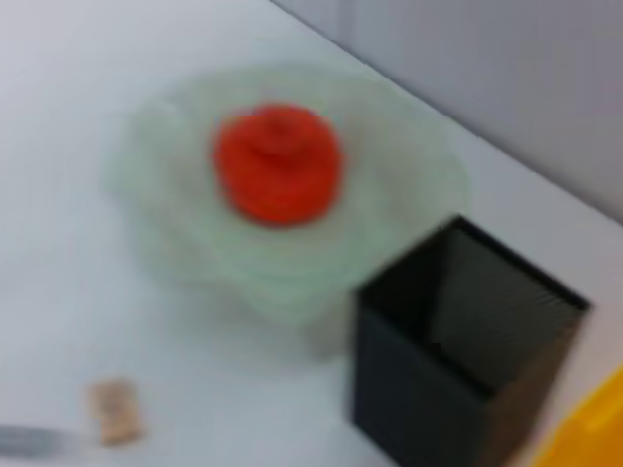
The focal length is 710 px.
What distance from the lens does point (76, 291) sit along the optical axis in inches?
17.11

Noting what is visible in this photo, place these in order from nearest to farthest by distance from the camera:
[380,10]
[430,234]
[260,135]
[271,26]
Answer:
[430,234] → [260,135] → [380,10] → [271,26]

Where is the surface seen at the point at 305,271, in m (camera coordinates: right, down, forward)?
(-0.004, 0.024, 0.447)

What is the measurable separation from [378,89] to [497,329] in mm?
202

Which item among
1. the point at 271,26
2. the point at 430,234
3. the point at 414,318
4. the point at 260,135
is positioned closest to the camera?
the point at 430,234

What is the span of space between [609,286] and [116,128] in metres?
0.36

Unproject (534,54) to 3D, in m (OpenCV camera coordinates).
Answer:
(0.142, -0.113, 0.464)

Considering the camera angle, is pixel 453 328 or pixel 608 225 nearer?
pixel 453 328

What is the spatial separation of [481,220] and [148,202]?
0.22 m

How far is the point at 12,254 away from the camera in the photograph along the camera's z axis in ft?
1.49

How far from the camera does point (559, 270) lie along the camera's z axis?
1.500ft

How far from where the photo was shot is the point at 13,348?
16.01 inches

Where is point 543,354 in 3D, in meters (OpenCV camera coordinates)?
(0.092, 0.048, 0.288)

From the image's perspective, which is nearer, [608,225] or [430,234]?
[430,234]

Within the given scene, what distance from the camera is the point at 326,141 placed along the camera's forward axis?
0.46 metres

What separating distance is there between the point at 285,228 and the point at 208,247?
0.170ft

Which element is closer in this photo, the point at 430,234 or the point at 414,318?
the point at 430,234

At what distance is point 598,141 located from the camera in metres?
0.46

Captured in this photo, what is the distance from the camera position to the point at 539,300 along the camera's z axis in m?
0.32

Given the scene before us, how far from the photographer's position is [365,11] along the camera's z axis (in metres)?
0.57

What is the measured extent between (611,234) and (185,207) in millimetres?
282

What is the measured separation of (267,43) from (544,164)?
25.7 cm

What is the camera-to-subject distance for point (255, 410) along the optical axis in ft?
1.26
